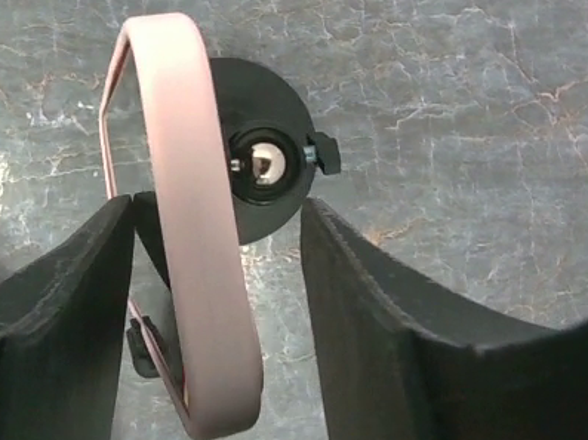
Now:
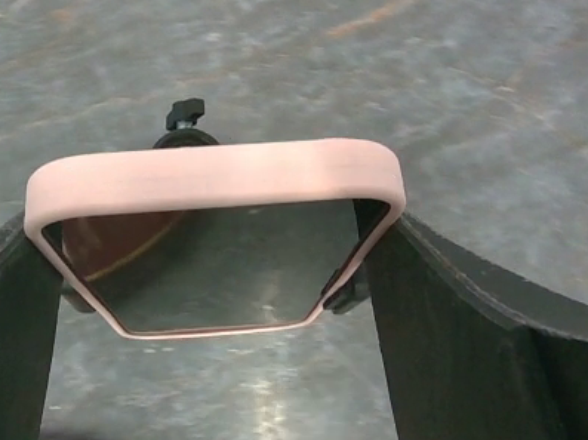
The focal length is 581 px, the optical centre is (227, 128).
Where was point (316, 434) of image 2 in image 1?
hidden
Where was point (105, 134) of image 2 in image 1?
[114, 6]
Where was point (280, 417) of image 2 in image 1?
hidden
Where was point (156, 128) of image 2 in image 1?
hidden
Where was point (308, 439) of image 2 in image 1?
hidden
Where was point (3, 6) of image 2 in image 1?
out of view
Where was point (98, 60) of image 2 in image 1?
out of view
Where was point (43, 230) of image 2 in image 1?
on the gripper
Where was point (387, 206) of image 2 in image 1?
on the gripper
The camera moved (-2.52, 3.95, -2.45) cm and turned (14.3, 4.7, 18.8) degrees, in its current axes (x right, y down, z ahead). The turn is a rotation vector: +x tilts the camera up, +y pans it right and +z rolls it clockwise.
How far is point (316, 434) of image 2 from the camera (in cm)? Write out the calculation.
Match in image 1: hidden, so can't triangulate
Depth by eye: about 33.1 cm
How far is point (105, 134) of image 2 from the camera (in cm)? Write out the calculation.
Match in image 1: (114, 6)
Lens distortion: small
Without the rotation = (114, 6) rotated by (-14.3, -4.7, -18.8) degrees = (56, 200)
Shift in y = 200 - 134 = 66 px
Pixels from centre = 200 - 128 = 72 px
Depth = (focal length * move down - pixels from centre * move ahead) / shift = (581 * 3.95 - 72 * (-2.45)) / 66 = (2294.95 - (-176.4)) / 66 = 2471.35 / 66 = 37.4 cm
